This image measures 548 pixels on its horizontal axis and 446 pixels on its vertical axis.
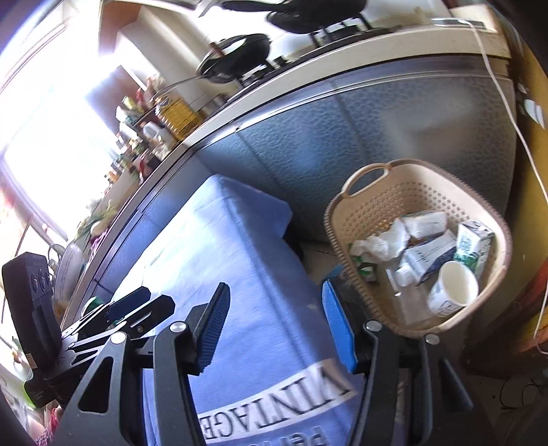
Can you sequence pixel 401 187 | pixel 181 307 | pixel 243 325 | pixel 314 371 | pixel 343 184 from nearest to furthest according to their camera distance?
pixel 314 371 → pixel 243 325 → pixel 181 307 → pixel 401 187 → pixel 343 184

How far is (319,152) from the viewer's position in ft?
1.684

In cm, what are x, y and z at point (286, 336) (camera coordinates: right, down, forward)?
(0.8, 7.7, 14.6)

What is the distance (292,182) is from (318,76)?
1.331 ft

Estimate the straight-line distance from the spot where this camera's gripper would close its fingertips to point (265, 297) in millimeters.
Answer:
51

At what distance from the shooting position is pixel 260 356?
0.149m

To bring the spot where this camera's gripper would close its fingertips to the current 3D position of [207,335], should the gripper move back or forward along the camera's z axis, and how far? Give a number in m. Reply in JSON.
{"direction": "back", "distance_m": 0.050}

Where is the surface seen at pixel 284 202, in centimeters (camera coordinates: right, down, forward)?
(2.4, -9.3, 61.4)

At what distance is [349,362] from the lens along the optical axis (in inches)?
2.65

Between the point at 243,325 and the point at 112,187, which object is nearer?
the point at 243,325

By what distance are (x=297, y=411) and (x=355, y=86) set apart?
464 mm

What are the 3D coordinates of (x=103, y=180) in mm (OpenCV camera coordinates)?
(-1161, -362, 1026)

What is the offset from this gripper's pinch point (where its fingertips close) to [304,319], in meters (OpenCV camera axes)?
(0.021, 0.030, 0.026)

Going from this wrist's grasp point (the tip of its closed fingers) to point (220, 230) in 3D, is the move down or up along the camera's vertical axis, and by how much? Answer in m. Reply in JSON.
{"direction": "up", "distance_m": 0.042}

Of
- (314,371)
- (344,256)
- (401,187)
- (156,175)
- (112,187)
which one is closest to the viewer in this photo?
(314,371)

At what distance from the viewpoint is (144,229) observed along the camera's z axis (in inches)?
31.11

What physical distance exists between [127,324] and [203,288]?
4.69 inches

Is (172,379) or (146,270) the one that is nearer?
(172,379)

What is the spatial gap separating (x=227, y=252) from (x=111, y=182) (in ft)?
4.493

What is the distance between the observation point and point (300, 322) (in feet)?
0.500

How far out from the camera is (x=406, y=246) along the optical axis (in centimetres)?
29.1

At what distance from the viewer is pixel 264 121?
0.515 m

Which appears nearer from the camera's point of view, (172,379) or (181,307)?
(172,379)

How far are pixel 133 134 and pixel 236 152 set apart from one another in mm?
818

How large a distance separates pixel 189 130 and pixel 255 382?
1215mm

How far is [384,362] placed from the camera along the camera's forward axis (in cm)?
5.4

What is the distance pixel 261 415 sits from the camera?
0.120 meters
